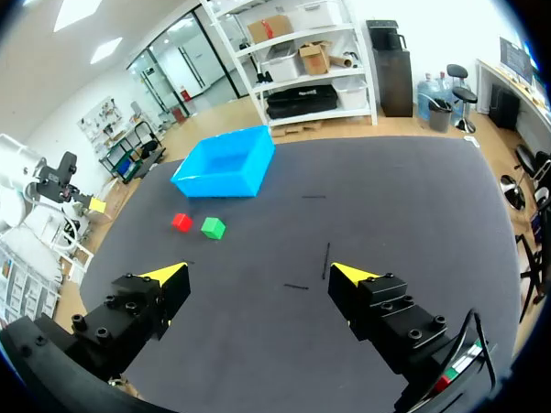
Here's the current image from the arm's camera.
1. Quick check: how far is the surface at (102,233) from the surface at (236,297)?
325.4 centimeters
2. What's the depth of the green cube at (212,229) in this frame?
34.4 centimeters
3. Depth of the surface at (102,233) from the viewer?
212.9 centimeters
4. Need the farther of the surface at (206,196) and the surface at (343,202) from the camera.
the surface at (206,196)
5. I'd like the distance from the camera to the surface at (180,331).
25.4 centimeters
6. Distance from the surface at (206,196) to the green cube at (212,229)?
13.5 centimeters
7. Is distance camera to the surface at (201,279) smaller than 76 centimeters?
yes
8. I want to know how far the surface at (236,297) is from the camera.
27.4 centimeters
